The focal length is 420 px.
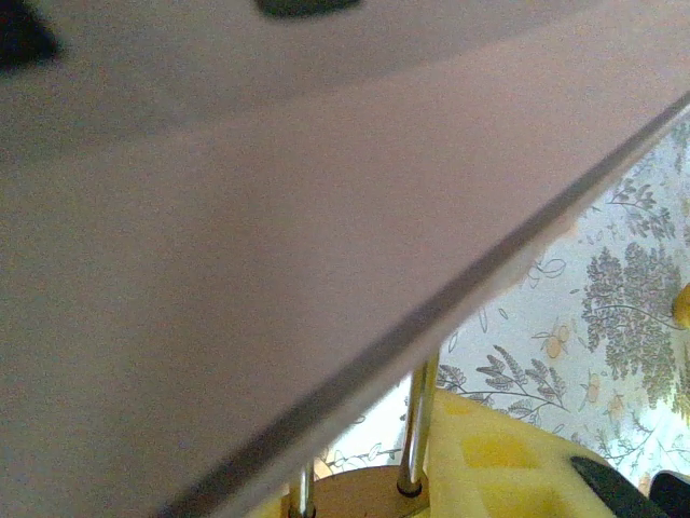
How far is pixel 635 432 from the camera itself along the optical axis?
0.247m

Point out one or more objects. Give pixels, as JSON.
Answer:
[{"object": "pink box", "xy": [271, 216]}]

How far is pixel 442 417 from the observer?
0.255 ft

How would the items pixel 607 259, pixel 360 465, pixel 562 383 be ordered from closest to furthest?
pixel 360 465 < pixel 562 383 < pixel 607 259

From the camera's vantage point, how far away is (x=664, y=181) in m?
0.293

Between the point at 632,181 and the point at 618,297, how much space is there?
75mm

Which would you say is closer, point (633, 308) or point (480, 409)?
point (480, 409)

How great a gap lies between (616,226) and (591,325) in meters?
0.065

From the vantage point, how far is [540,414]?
0.186 m

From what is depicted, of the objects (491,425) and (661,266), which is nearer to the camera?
(491,425)

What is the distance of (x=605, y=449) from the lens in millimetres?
223

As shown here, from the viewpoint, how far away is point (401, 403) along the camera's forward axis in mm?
137

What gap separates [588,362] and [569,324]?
0.093 feet

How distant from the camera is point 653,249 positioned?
27.5 centimetres

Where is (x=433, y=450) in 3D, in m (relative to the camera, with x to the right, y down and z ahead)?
(0.014, 0.031, 0.068)

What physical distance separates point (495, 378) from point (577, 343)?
0.228 feet

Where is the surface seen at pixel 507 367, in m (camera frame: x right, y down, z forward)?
(0.065, 0.044, 0.172)

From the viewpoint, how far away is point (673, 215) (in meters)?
0.299
